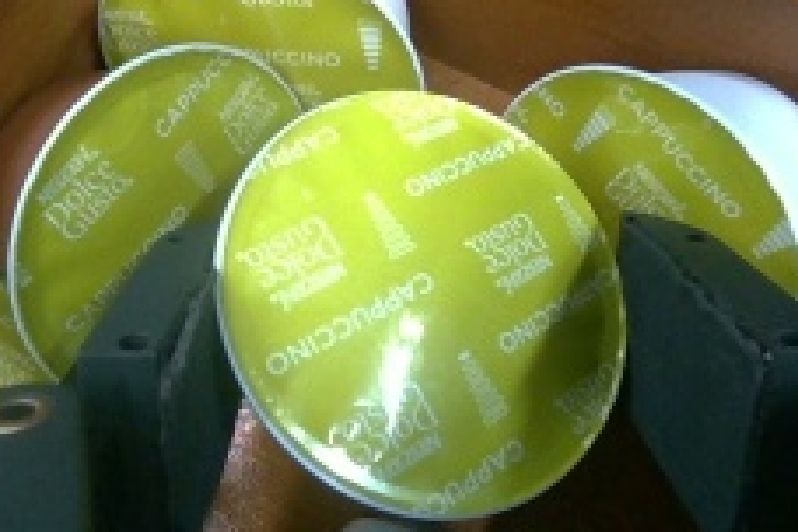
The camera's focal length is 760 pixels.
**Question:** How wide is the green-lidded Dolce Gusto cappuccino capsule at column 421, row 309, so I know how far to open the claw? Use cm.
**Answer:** I'd estimate 5 centimetres.

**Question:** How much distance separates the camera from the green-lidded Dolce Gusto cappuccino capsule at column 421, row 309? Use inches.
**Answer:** About 3 inches from the camera.

